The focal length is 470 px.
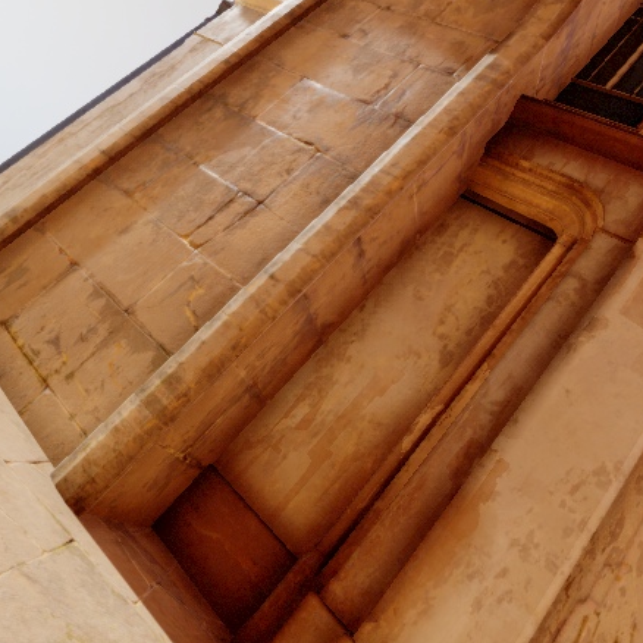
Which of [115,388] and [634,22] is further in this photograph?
[634,22]

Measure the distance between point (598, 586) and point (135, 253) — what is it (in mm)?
3781

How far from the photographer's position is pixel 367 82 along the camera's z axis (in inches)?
165

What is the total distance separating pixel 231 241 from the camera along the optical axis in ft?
11.8

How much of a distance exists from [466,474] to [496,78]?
10.2ft

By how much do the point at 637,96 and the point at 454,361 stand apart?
364 cm

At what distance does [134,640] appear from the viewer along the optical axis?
222 centimetres

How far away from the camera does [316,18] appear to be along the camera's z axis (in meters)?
4.88

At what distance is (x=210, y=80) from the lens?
452 cm

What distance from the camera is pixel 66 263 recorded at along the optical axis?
12.6 feet

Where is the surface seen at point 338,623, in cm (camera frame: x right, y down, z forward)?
(10, 164, 270)

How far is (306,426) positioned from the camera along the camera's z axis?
366 centimetres

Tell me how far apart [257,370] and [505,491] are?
1.77 m

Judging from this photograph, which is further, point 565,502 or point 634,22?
point 634,22

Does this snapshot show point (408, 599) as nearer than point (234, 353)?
Yes

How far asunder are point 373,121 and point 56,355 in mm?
3100

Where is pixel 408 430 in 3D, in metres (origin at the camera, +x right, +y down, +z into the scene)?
(0.61, 0.75, 3.31)

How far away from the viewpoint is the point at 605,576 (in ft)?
8.82

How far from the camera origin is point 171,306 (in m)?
3.43

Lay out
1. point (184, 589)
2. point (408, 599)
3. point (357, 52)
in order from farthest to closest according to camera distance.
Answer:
point (357, 52)
point (184, 589)
point (408, 599)

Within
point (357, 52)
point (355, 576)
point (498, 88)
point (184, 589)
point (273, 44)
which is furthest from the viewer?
point (273, 44)

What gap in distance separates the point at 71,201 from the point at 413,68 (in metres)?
3.33

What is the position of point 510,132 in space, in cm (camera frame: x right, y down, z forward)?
(175, -175, 417)
